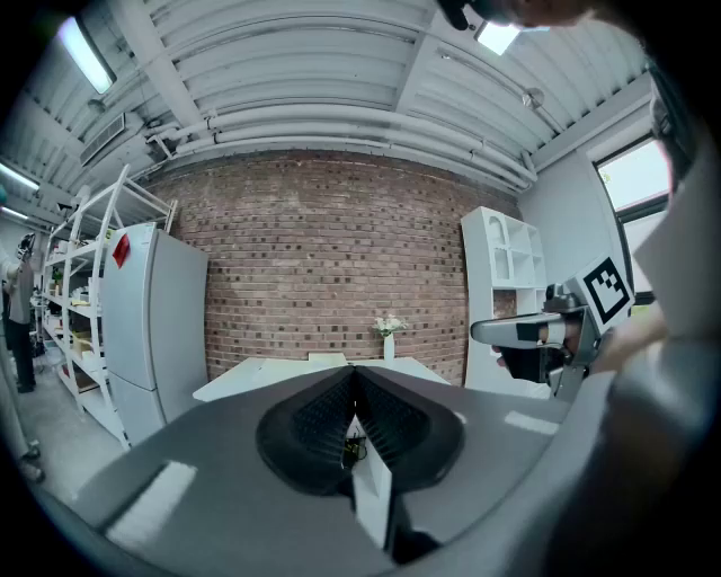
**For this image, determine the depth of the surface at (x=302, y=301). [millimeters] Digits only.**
1162

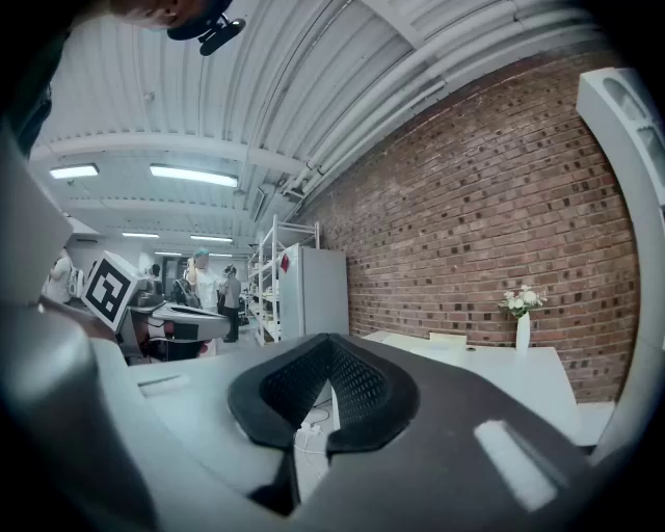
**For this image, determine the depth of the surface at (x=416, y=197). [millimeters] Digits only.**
1054

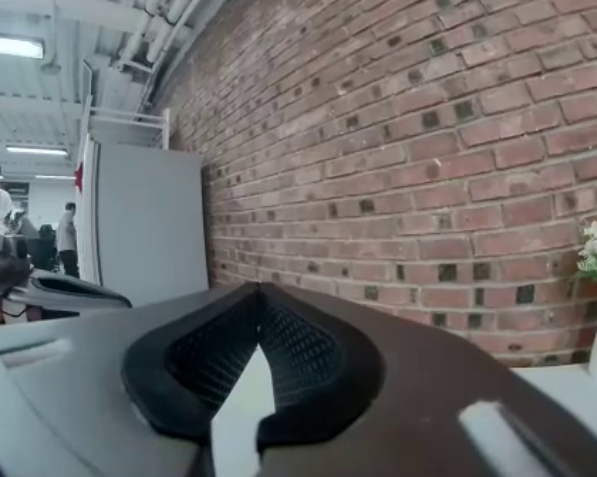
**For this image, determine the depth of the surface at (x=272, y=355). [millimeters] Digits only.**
101

